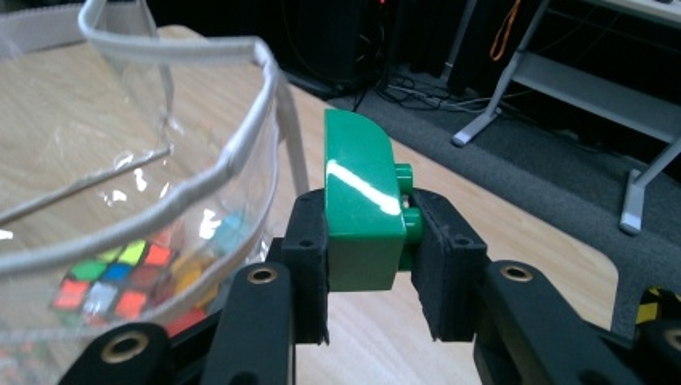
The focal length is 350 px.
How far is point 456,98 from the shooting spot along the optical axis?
6.413 feet

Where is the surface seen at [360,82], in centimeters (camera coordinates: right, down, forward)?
(10.4, -55.7, 176.8)

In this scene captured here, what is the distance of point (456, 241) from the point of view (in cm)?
7.5

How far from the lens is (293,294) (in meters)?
0.066

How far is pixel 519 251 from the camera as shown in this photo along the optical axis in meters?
0.376

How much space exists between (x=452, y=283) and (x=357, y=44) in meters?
1.724

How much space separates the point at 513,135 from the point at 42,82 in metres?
1.828

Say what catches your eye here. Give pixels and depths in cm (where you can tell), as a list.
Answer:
- green brick (360, 209): 8.8 cm
- colour cube (108, 281)

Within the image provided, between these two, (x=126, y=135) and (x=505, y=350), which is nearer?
(x=505, y=350)

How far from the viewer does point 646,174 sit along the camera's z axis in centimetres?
148.6

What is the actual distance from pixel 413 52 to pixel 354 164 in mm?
2199

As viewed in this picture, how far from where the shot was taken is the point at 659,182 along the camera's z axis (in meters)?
1.652

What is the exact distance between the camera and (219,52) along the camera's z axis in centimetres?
16.4

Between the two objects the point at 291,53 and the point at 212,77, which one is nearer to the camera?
the point at 212,77

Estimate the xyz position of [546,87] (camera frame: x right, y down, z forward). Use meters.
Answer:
(0.956, -0.487, 1.607)

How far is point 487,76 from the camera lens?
1.898m

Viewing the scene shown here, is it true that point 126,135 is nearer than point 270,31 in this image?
Yes

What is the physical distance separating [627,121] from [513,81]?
0.534 m
